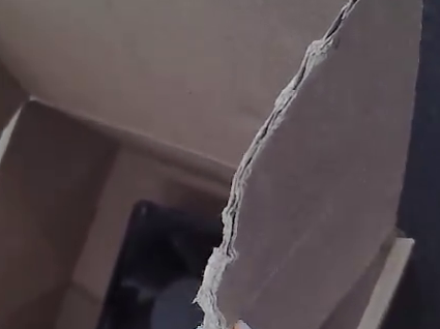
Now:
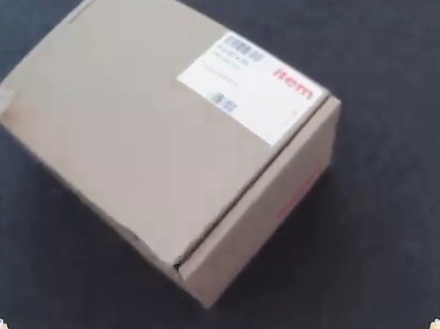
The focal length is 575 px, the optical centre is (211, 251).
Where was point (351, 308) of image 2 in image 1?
out of view
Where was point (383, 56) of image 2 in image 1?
out of view
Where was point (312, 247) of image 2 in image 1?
out of view
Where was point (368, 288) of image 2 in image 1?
out of view
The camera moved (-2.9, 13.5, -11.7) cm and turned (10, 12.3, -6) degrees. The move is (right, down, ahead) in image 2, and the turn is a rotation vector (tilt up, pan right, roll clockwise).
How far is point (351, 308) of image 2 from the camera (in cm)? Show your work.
Same point in image 1: out of view, so can't triangulate
Depth ≈ 34.8 cm
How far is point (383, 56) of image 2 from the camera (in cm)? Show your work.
Same point in image 1: out of view, so can't triangulate
Depth ≈ 39.4 cm
